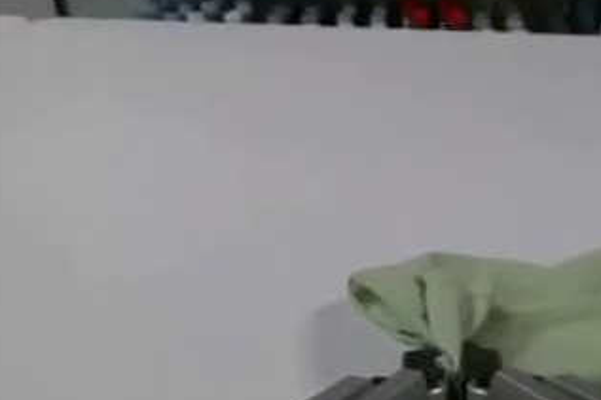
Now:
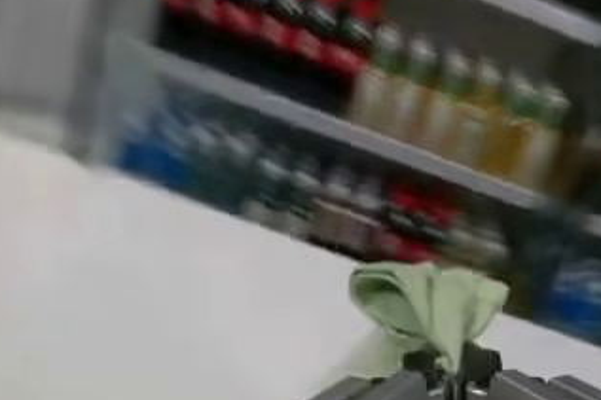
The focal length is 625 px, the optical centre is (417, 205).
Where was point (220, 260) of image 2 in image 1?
[193, 56]
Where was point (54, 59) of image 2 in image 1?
[44, 10]
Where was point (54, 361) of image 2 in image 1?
[32, 161]
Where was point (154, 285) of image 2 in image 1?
[126, 88]
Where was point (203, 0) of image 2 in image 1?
out of view
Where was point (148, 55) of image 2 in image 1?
out of view
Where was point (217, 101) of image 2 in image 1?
out of view
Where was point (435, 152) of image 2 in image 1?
out of view
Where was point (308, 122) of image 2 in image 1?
out of view
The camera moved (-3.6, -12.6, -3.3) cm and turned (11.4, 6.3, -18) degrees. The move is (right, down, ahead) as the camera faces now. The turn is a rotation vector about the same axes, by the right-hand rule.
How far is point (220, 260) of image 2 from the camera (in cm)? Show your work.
Match in image 1: (193, 56)
Lens distortion: small
Corrected for the turn = (193, 56) rotated by (-11.4, -6.3, 18) degrees = (162, 105)
Disparity in y = 105 - 260 = -155 px
Pixels from centre = 105 - 205 = -100 px
Depth = (focal length * move down - pixels from centre * move ahead) / disparity = (625 * (-12.6) - (-100) * (-3.3)) / (-155) = (-7875 - 330) / (-155) = -8205 / (-155) = 52.9 cm
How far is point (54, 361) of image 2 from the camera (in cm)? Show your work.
Match in image 1: (32, 161)
Lens distortion: small
Corrected for the turn = (32, 161) rotated by (-11.4, -6.3, 18) degrees = (-47, 149)
Disparity in y = 149 - 361 = -212 px
Pixels from centre = 149 - 205 = -56 px
Depth = (focal length * move down - pixels from centre * move ahead) / disparity = (625 * (-12.6) - (-56) * (-3.3)) / (-212) = (-7875 - 184.8) / (-212) = -8059.8 / (-212) = 38.0 cm
